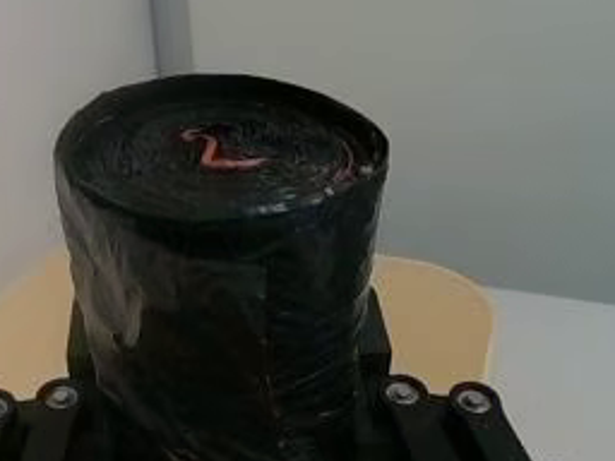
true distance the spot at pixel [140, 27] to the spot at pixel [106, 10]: 2.2 inches
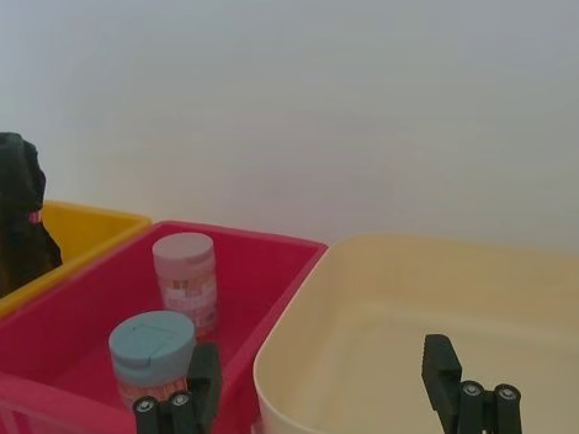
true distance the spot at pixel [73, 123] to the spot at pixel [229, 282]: 11.5 inches
